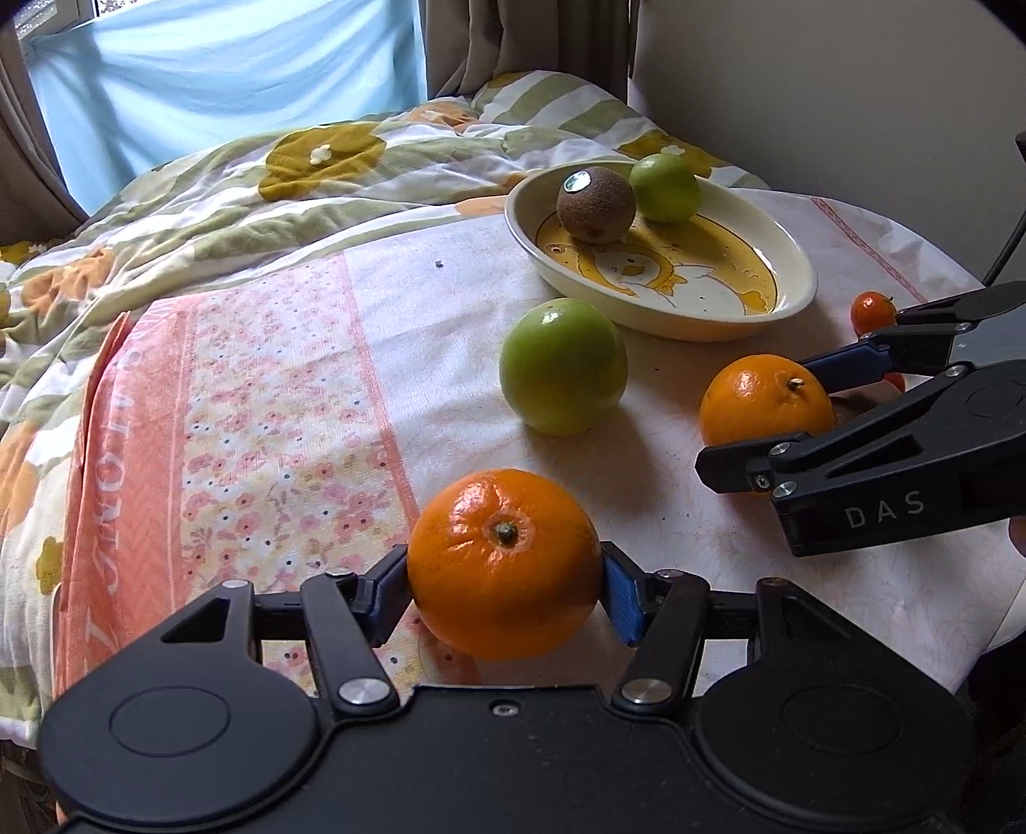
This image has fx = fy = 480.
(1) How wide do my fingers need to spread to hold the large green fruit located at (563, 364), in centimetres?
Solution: 5.4
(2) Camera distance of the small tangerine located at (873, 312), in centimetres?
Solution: 23.5
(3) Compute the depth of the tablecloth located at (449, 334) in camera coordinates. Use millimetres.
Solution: 243
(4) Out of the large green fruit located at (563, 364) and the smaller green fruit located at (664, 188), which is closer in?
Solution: large green fruit
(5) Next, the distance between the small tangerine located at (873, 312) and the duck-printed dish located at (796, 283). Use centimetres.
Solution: 6.3
